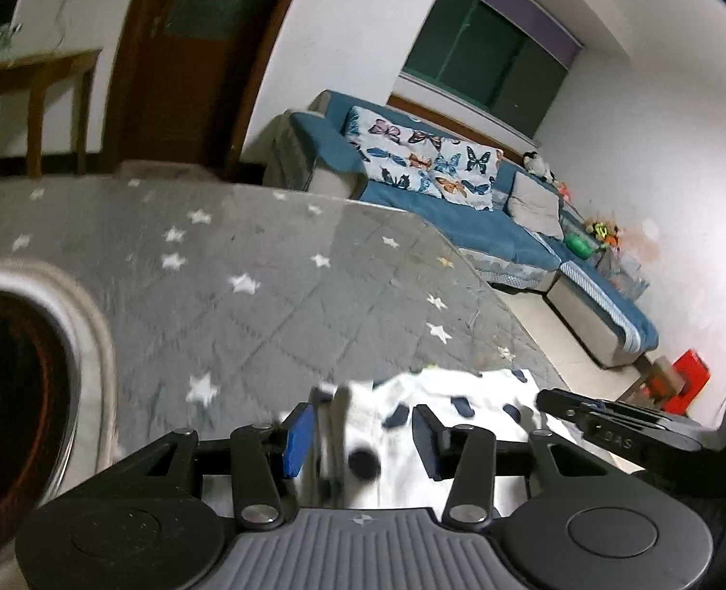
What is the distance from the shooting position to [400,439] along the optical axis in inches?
7.15

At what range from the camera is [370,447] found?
16.8 centimetres

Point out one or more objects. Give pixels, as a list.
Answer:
- garment (458, 420)

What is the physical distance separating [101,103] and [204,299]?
6.591 ft

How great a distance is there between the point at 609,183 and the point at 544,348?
1879 mm

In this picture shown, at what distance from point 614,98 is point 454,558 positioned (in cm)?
380.9

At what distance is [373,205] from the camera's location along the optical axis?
1.863 ft

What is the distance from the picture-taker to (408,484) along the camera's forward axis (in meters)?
0.163

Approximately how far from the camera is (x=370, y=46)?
1722mm

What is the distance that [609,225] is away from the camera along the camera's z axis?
8.175ft

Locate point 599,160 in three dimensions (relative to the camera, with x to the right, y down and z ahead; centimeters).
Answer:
(214.9, -129.4, 257.7)

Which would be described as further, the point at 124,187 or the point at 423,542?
the point at 124,187

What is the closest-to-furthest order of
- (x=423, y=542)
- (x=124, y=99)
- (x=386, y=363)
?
1. (x=423, y=542)
2. (x=386, y=363)
3. (x=124, y=99)

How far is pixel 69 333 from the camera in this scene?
191 millimetres

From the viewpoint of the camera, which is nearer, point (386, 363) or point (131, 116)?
point (386, 363)

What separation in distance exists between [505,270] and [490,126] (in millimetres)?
1565

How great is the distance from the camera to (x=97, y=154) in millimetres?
1518

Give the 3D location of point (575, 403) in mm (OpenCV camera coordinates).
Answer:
(171, 84, 238)
